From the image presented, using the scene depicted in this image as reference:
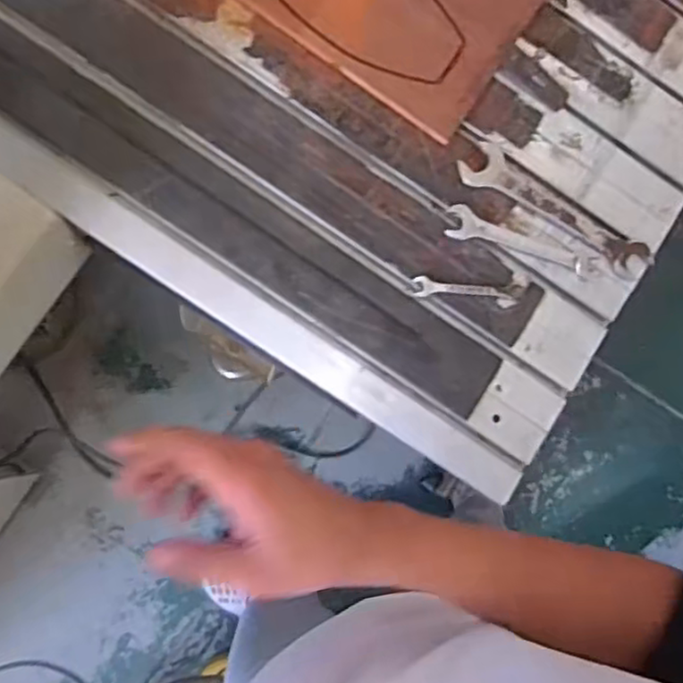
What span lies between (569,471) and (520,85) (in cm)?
97.6

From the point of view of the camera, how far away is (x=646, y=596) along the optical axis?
1.329 ft

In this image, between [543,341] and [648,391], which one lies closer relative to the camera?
[543,341]

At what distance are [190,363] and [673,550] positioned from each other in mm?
1165

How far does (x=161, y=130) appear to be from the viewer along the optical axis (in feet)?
2.568

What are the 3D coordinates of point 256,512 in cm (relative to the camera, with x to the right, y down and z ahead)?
(-4.6, 9.3, 37.2)

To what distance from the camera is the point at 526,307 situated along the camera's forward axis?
2.638ft

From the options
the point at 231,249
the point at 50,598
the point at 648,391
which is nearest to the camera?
the point at 231,249

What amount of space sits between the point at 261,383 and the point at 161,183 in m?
0.757

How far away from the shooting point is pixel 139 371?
1.502 meters

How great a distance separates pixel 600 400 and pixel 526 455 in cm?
86.9

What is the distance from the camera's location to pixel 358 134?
2.649 ft

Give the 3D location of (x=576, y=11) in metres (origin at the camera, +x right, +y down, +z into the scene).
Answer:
(0.293, -0.410, 0.859)

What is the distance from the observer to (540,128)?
836 mm

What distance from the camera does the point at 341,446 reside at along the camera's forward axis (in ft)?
4.792

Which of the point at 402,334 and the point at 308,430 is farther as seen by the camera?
the point at 308,430

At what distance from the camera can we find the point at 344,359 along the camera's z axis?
77.5 centimetres

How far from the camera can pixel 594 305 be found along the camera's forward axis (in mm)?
811

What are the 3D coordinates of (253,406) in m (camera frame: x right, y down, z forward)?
(-0.187, 0.139, 1.479)

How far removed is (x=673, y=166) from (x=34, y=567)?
135.1 centimetres

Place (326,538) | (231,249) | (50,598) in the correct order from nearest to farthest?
1. (326,538)
2. (231,249)
3. (50,598)

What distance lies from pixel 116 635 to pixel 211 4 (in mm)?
1198
